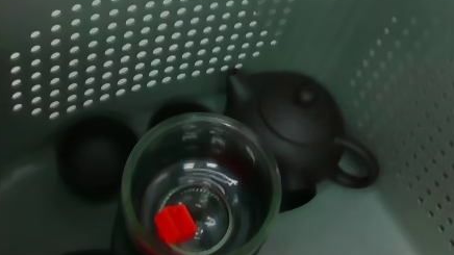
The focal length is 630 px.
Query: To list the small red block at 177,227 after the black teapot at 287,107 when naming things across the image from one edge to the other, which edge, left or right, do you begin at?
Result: right
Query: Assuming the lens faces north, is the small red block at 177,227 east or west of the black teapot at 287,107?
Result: west
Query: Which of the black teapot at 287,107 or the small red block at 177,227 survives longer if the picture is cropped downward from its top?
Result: the small red block
